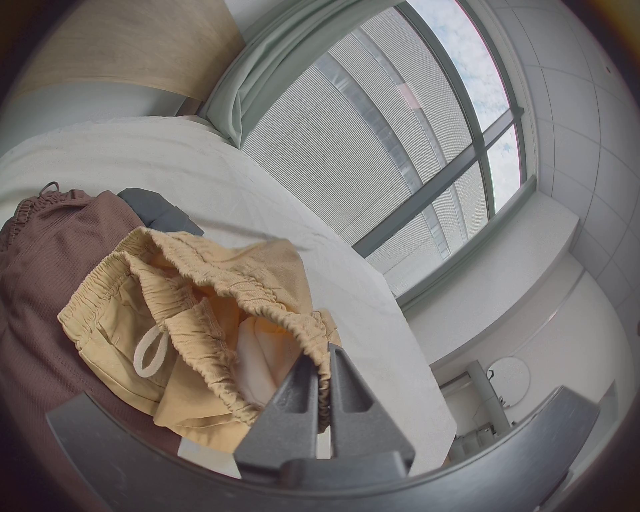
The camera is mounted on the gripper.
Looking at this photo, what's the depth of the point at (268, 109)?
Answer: around 736 mm
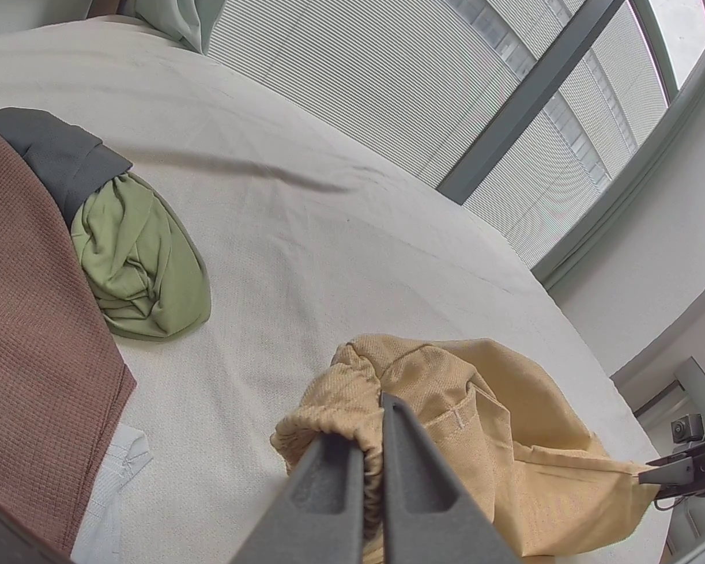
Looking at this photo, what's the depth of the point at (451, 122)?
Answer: around 1209 mm
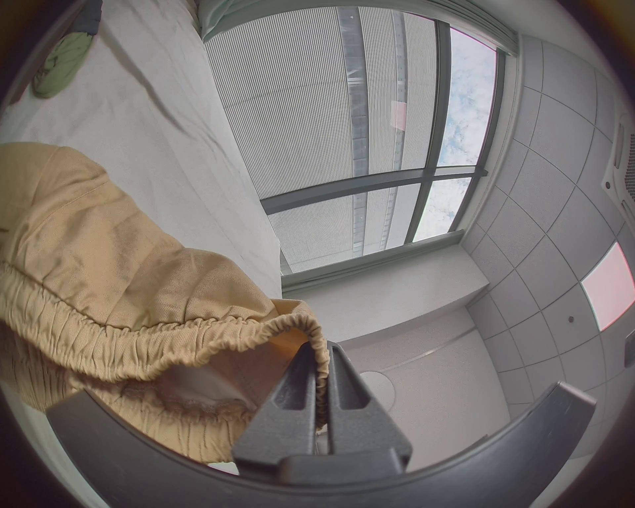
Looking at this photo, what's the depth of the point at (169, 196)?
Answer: around 322 mm
